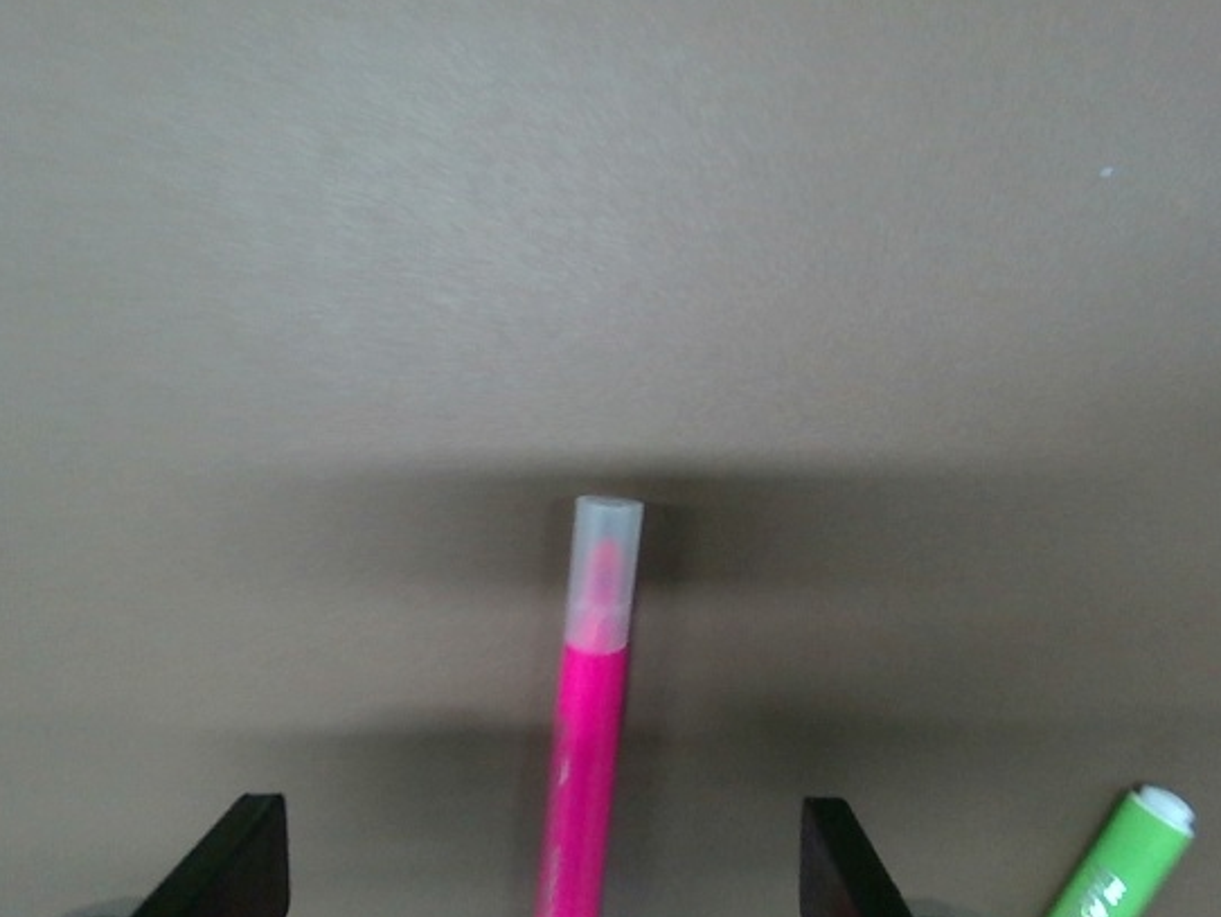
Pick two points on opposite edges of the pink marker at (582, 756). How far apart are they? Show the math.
Physical span ≈ 1.6 cm
Endpoints: (552, 753), (617, 760)
Apparent span = √((617 - 552)² + (760 - 753)²) = 65 px
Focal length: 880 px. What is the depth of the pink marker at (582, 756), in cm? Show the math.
Depth = focal length · physical span / apparent span = 880 · 1.6 / 65 = 21.7 cm
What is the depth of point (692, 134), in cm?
20.0
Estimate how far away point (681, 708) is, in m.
0.22
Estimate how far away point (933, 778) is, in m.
0.23
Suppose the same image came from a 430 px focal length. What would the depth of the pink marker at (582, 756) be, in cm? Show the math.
Depth = focal length · physical span / apparent span = 430 · 1.6 / 65 = 10.6 cm
